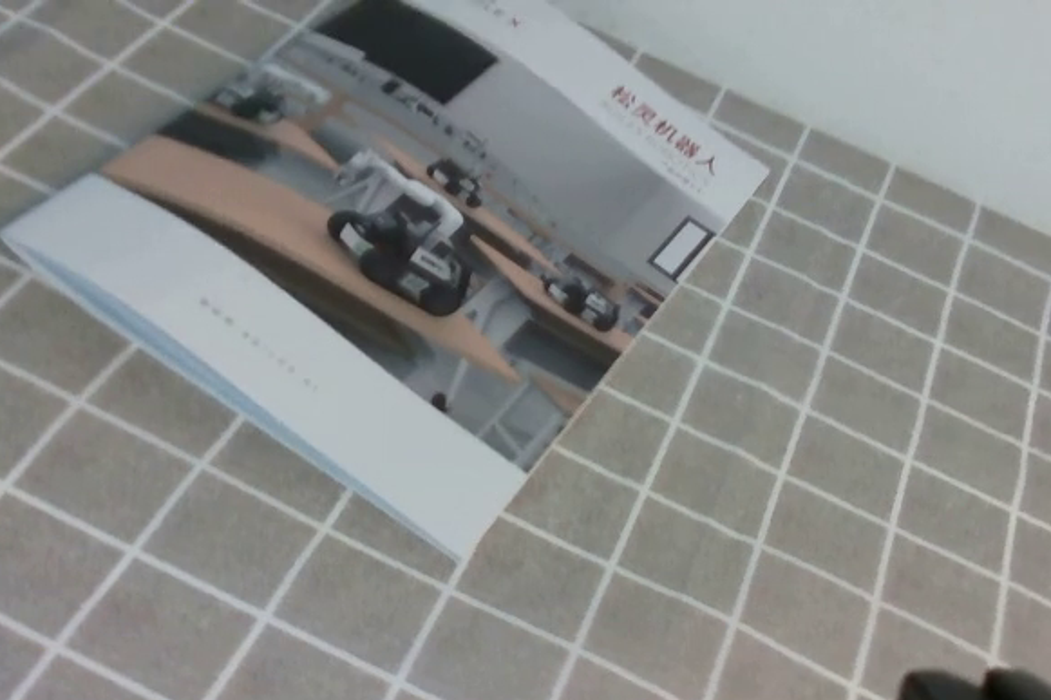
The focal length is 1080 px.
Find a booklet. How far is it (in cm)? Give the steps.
Location: (409, 234)
Endpoints: (228, 83), (601, 378)
Size in the image = √((601 - 228)² + (378 - 83)²) = 476 px
Physical size ≈ 21.5 cm
Distance from the camera = focal length × physical size / size in the image = 1080 × 21.5 / 476 = 48.8 cm
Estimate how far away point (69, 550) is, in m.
0.360
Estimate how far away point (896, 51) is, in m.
0.545
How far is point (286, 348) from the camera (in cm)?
41.1
